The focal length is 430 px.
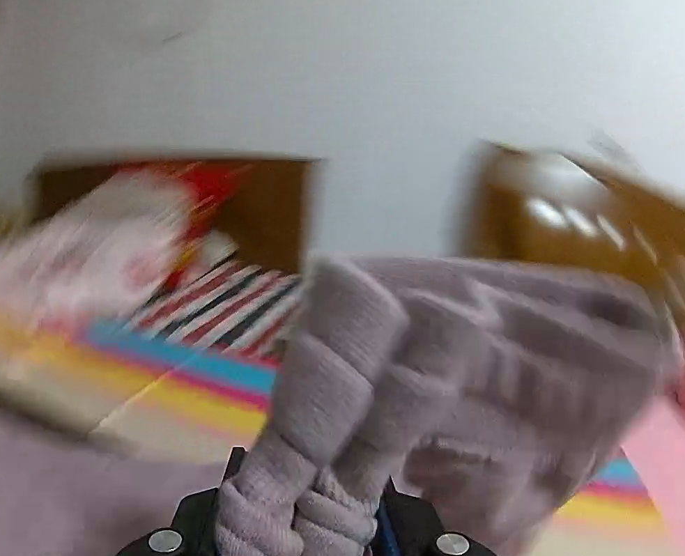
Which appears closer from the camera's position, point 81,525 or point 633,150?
point 81,525

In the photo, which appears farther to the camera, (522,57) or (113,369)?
(522,57)

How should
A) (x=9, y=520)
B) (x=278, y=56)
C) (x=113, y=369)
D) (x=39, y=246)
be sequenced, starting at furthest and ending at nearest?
1. (x=278, y=56)
2. (x=39, y=246)
3. (x=113, y=369)
4. (x=9, y=520)

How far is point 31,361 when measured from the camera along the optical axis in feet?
1.533

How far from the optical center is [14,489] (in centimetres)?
25.6

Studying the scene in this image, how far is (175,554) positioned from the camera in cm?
6.1

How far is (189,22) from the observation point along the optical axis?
149.5 centimetres

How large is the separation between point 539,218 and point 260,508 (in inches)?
58.44

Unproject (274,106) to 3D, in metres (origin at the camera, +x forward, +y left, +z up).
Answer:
(1.543, 0.240, 0.665)

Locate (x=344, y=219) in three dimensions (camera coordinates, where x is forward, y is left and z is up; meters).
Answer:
(1.607, -0.010, 0.219)

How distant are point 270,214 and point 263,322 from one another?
568 mm

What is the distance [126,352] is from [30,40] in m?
2.180

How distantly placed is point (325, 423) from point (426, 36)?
1656 mm

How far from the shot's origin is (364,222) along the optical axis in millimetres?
1598

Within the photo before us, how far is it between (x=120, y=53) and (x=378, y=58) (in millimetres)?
1111

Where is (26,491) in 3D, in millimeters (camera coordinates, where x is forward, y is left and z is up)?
(259, 269, -171)

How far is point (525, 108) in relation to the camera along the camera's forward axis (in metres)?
1.406

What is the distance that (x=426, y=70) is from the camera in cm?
143.6

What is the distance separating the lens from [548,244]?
1.351m

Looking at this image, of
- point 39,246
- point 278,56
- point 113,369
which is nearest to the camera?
point 113,369

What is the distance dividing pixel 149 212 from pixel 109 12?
118.0 cm

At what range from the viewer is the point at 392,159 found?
5.019 feet
